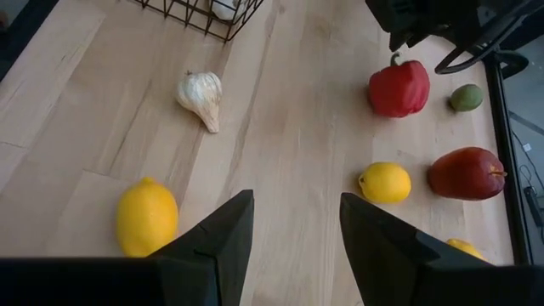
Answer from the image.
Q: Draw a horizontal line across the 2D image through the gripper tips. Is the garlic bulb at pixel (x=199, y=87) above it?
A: yes
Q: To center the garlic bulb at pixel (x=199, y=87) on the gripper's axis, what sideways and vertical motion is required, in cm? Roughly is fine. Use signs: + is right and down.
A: [-9, -2]
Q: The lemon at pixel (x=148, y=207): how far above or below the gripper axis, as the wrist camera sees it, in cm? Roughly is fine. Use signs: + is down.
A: 6
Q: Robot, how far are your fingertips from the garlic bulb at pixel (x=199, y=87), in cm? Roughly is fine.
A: 21
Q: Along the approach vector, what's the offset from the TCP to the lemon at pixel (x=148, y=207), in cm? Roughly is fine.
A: 10
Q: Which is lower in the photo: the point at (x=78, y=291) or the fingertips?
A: the point at (x=78, y=291)
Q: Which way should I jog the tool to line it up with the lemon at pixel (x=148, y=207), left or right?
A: left
